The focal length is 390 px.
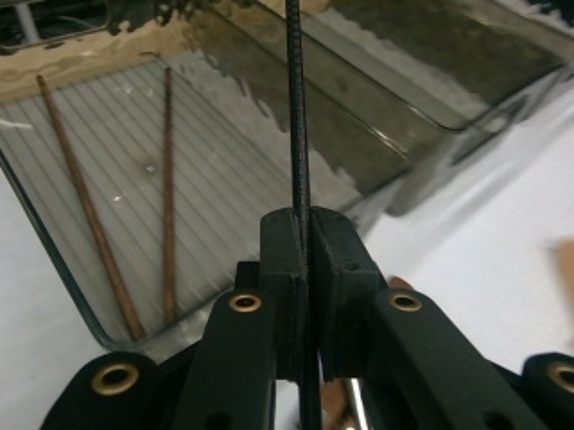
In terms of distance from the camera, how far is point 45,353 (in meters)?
0.177

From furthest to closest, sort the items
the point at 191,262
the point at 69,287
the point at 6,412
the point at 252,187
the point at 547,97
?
the point at 547,97, the point at 252,187, the point at 191,262, the point at 69,287, the point at 6,412

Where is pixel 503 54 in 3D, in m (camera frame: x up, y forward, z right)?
(0.125, 0.310, 0.168)

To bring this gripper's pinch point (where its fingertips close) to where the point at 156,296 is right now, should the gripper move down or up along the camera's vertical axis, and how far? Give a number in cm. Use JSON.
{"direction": "down", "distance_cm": 3.6}

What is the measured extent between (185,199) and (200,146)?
0.050m

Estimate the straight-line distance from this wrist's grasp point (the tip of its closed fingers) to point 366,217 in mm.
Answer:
92

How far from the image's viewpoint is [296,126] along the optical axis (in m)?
0.117

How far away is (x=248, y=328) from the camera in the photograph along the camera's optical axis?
0.064 meters

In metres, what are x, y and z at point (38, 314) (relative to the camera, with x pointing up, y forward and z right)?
(-0.050, 0.187, -0.125)

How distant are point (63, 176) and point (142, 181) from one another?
0.162 ft

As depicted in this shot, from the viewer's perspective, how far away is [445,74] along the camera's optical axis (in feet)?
1.166

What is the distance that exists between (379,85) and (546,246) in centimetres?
16.7

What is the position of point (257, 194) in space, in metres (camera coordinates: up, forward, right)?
(0.014, 0.258, -0.020)

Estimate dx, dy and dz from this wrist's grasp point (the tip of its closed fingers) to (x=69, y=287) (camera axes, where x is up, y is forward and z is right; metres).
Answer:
(-0.030, 0.080, -0.115)

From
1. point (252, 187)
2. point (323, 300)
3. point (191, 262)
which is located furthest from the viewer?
point (252, 187)

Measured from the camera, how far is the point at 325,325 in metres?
0.082

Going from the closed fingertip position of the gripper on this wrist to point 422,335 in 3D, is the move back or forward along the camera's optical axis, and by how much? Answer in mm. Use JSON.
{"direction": "back", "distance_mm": 51}

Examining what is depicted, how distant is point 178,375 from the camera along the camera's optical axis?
0.063m

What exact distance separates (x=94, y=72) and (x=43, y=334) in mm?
214

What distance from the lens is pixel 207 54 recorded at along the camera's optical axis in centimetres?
28.1

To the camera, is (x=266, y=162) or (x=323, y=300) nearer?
(x=323, y=300)

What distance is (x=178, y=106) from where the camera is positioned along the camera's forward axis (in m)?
0.298

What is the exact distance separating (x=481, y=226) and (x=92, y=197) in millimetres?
260

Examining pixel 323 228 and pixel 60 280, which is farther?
pixel 60 280

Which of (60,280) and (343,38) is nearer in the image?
(60,280)

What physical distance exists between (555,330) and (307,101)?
7.82 inches

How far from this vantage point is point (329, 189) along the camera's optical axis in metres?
0.246
